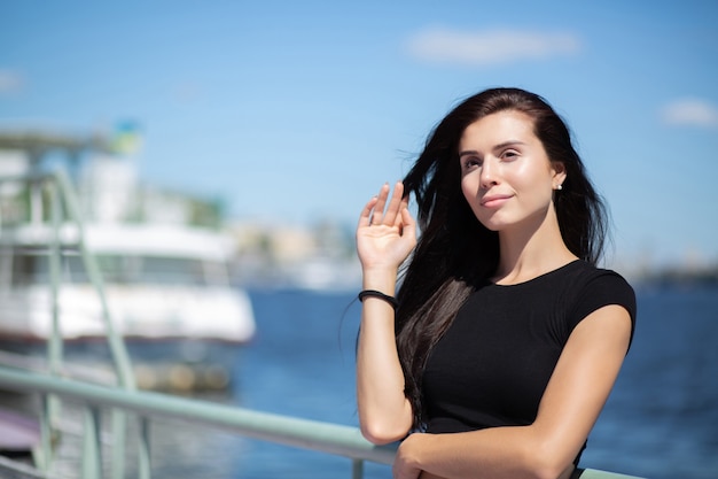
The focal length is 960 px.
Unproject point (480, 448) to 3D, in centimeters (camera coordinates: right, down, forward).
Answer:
(21, 37, 171)

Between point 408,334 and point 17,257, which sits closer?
point 408,334

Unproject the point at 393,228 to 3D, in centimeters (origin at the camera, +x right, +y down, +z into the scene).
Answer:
(8, -3, 213)

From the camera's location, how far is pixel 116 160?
80.1ft

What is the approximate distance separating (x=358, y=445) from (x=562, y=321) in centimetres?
62

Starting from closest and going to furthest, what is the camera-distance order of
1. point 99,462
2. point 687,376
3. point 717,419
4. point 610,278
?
point 610,278
point 99,462
point 717,419
point 687,376

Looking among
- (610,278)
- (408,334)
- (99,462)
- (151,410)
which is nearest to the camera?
(610,278)

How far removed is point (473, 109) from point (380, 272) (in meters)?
0.39

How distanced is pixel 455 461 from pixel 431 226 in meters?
0.62

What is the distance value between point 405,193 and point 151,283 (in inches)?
818

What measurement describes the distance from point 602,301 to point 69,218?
294cm

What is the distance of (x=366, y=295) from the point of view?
6.66ft

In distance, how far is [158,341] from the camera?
2142 cm

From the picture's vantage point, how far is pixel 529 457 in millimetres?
1618

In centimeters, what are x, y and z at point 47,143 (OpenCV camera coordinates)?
(-641, -198, 1980)

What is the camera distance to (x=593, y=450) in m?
24.1

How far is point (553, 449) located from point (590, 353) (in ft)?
0.57

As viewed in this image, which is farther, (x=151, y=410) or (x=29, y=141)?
(x=29, y=141)

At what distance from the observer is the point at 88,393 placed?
3197 mm

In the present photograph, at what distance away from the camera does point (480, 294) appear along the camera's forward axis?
199 cm

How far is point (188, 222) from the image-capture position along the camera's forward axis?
2284cm

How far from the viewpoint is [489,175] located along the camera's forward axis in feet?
6.22

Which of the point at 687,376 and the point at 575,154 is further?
the point at 687,376
